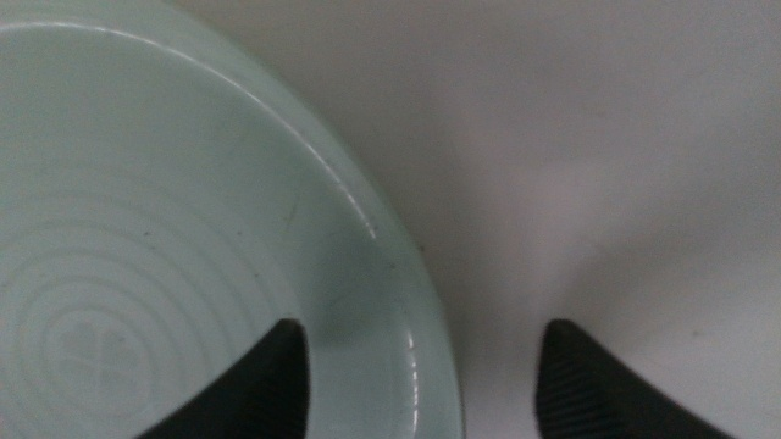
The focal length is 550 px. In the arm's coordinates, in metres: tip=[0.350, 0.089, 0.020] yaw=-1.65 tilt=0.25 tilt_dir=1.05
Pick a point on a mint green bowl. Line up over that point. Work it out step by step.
Mint green bowl: at (199, 223)
Going straight down, the gripper lands at: (428, 347)
Gap right in the image ≈ -0.053 m
Gap up in the image ≈ 0.028 m
Image right, in the arm's axes = (cos(yaw), sin(yaw)) = (cos(-1.65), sin(-1.65)) = (-0.079, -0.997)
Image up, in the arm's axes = (-sin(yaw), cos(yaw)) = (0.997, -0.079)
Move = gap right × image right + gap up × image up = -0.053 × (-0.079, -0.997) + 0.028 × (0.997, -0.079) = (0.032, 0.051) m
New position = tip + move = (0.350, 0.089) + (0.032, 0.051) = (0.382, 0.140) m
Length of the move = √(0.032² + 0.051²) = 0.060 m
Lined up before moving (within 0.02 m)? 0.060 ≥ 0.02, so no
